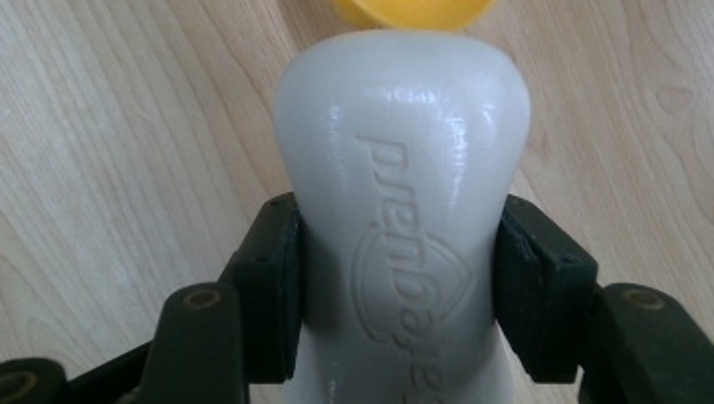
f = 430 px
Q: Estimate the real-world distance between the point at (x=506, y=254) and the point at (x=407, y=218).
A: Approx. 22mm
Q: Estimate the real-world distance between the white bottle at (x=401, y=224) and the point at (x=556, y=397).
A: Approx. 159mm
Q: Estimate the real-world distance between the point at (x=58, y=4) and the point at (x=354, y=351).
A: Approx. 177mm
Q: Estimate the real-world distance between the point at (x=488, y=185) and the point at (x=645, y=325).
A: Approx. 32mm
